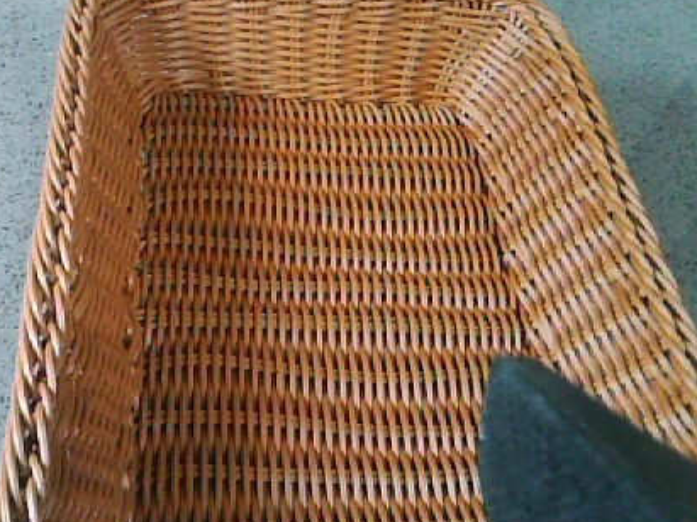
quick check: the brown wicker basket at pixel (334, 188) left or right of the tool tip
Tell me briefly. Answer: Right for the brown wicker basket at pixel (334, 188).
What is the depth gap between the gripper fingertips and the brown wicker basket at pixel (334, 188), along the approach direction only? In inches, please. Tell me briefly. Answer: 11.2 inches.
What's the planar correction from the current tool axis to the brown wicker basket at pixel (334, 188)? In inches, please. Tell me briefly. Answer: The gripper should go 1.8 inches right and 2.3 inches down.
